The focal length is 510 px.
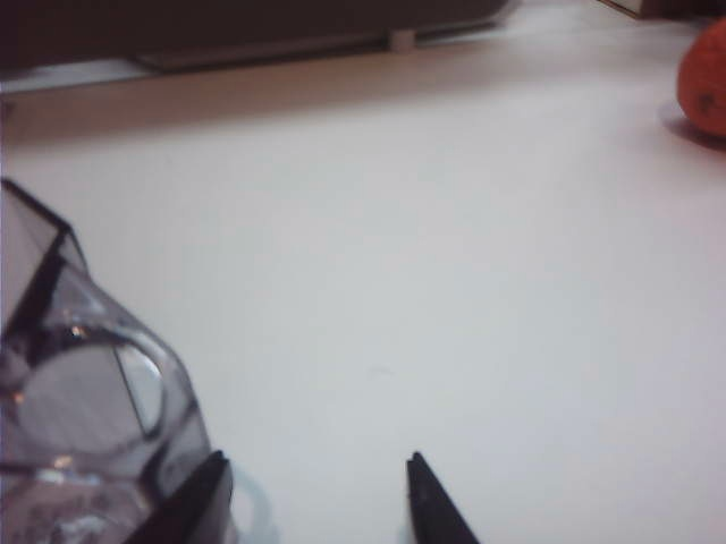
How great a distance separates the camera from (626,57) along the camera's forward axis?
1.465ft

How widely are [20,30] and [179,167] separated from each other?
7.39 inches

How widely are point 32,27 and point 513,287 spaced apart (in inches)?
15.56

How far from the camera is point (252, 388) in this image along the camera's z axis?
19.8 cm

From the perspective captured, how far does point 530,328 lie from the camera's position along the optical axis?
21.8 centimetres

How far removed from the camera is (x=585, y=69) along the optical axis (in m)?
0.429

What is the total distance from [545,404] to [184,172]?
247 mm

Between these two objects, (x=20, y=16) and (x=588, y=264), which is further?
(x=20, y=16)

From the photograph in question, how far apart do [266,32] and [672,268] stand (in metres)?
0.350

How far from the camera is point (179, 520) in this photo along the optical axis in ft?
0.260

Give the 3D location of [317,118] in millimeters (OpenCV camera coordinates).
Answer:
(-38, -110, 372)

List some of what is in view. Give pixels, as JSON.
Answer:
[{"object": "cup", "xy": [79, 387]}]

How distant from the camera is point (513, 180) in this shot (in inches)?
11.98

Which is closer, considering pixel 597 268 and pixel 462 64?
pixel 597 268

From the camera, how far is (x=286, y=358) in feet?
0.684

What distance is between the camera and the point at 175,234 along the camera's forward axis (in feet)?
0.895

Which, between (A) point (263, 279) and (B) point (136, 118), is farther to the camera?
(B) point (136, 118)

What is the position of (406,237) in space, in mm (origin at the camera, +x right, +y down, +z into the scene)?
(19, -17, 266)
